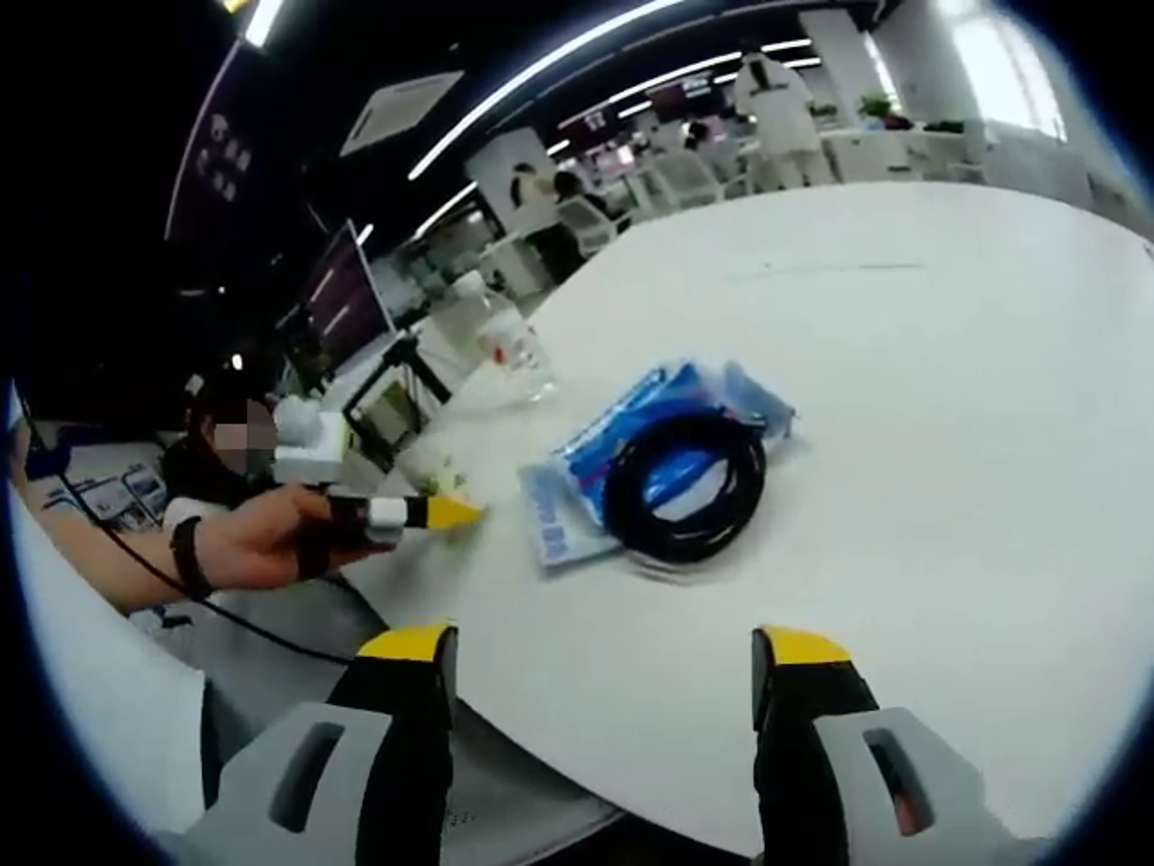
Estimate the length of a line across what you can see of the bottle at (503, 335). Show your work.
Physical span ≈ 6.4 cm
Edge pixels: (481, 351), (526, 321)
Span in the image = sqrt((526 - 481)^2 + (351 - 321)^2) = 54 px
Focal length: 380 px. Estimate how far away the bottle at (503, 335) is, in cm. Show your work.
Depth = focal length * physical span / span in the image = 380 * 6.4 / 54 = 45.0 cm
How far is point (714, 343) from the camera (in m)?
0.38
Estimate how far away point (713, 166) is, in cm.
207.9
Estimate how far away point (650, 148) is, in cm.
257.7
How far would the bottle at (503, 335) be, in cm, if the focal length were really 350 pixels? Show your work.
Depth = focal length * physical span / span in the image = 350 * 6.4 / 54 = 41.5 cm
